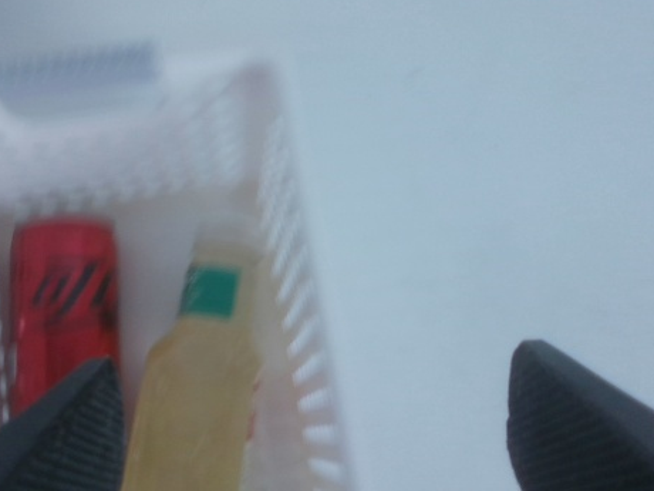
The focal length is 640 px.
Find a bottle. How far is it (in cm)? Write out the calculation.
Position in the image: (188, 375)
Edge pixels: (149, 353), (259, 371)
Size in pixels = √((259 − 149)² + (371 − 353)²) = 111 px
Actual size ≈ 5.5 cm
Distance from the camera = focal length × actual size ÷ size in pixels = 640 × 5.5 ÷ 111 = 31.7 cm
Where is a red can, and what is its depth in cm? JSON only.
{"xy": [64, 248], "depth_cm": 33.6}
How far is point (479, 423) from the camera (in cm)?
37.9
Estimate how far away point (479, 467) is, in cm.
37.2
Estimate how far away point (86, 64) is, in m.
0.273
